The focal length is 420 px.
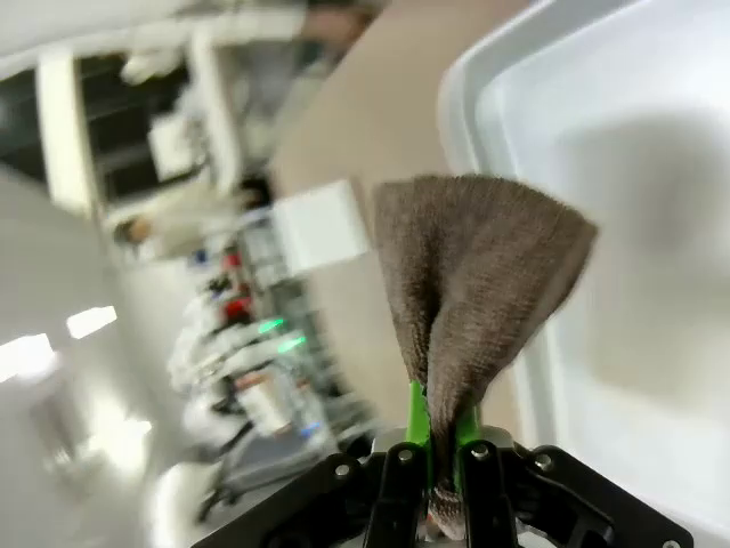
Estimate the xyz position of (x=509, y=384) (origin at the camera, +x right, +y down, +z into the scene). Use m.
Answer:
(0.141, 0.092, 0.366)

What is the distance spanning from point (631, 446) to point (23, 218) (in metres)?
3.780

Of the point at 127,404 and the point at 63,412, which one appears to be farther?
the point at 127,404

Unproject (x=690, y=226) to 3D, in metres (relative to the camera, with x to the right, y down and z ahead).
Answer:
(0.169, -0.031, 0.163)

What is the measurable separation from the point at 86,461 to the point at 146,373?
2.267m

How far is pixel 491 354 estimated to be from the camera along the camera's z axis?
105mm

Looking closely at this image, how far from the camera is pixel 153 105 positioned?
162.68 inches

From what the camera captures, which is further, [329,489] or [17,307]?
[17,307]

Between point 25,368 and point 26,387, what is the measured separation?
0.486 ft

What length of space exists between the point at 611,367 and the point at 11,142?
17.909 ft

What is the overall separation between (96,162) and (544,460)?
5.262 meters

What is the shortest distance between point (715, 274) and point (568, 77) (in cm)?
13.7

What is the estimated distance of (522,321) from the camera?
10.2 centimetres

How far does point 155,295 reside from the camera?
4575 mm

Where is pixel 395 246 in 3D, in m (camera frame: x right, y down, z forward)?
(0.011, -0.012, 0.125)

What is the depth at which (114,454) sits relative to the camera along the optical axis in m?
2.884

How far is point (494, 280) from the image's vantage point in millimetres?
105

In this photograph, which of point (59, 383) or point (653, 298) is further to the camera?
point (59, 383)

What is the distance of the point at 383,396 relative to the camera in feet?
2.462

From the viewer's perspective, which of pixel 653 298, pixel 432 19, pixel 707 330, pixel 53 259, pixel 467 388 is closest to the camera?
pixel 467 388

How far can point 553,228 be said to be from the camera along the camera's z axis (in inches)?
3.90

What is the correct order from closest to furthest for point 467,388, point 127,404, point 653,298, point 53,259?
point 467,388
point 653,298
point 53,259
point 127,404

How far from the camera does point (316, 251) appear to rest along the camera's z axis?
564mm
